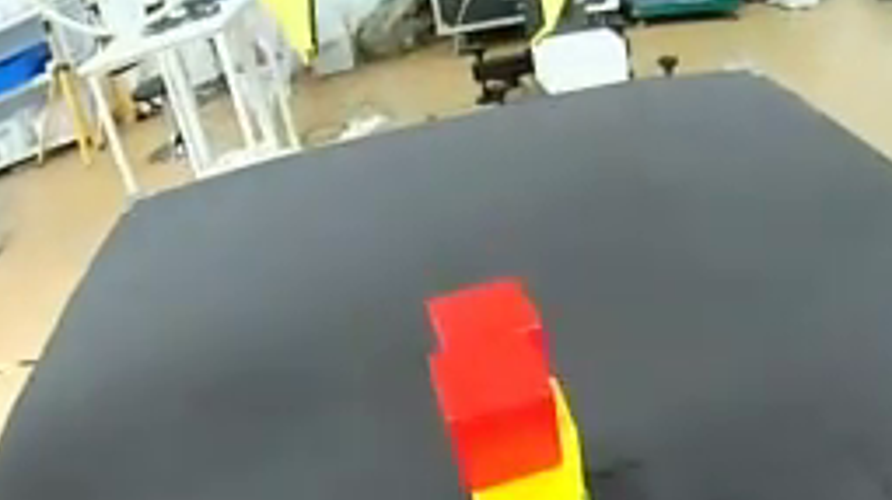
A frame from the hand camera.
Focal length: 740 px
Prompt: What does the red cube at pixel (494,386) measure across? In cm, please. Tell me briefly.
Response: The span of the red cube at pixel (494,386) from edge to edge is 3.0 centimeters.

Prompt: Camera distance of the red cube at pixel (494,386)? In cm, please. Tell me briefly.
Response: The camera is separated from the red cube at pixel (494,386) by 20.1 centimeters.

